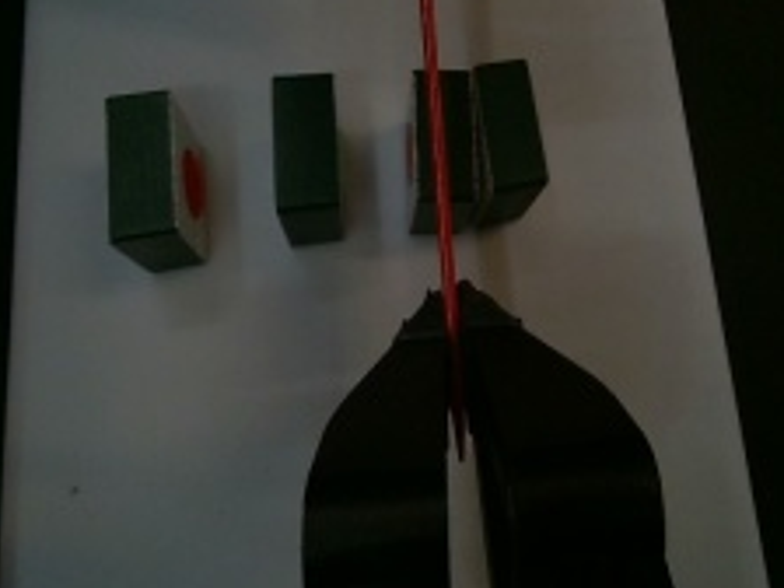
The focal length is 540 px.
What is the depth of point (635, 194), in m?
0.213
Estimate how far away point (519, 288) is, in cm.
20.2
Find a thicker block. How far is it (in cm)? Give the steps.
Position in the image: (512, 173)
Edges: (480, 143), (539, 139)
Size in pixels = √((539 − 480)² + (143 − 139)²) = 59 px
Physical size ≈ 1.9 cm
Distance = focal length × physical size ÷ size in pixels = 540 × 1.9 ÷ 59 = 17.4 cm
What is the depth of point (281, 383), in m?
0.187
